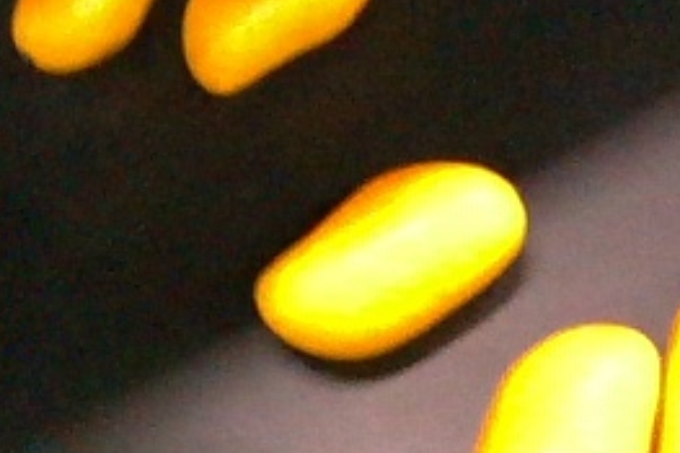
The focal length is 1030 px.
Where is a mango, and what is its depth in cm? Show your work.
Location: (389, 257)
Edge pixels: (285, 343), (504, 178)
Span in the image = sqrt((504 - 285)^2 + (343 - 178)^2) = 274 px
True span: about 10.6 cm
Depth = focal length * true span / span in the image = 1030 * 10.6 / 274 = 39.8 cm
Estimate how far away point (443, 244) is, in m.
0.390
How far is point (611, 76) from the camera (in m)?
0.454
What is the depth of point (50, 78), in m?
0.519
